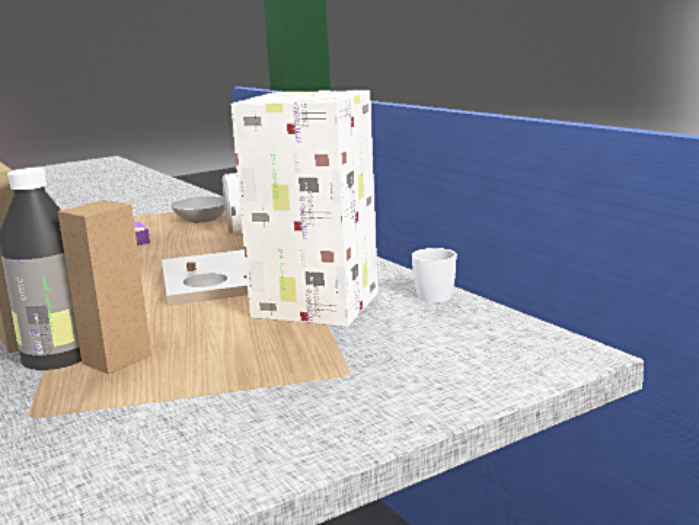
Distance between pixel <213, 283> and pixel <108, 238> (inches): 9.6 inches
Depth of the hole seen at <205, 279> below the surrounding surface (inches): 0.3 inches
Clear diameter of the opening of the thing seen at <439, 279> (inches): 1.7 inches
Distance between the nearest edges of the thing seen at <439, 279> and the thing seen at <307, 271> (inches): 1.5 inches
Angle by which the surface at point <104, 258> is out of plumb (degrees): 0°
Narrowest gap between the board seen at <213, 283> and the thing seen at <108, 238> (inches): 4.3 inches
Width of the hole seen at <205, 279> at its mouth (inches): 2.0 inches
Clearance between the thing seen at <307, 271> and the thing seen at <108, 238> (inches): 4.7 inches
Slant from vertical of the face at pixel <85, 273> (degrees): 0°
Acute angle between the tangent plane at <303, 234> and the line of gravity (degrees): 0°
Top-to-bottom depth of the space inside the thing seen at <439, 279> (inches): 1.7 inches
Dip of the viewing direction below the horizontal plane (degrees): 17°
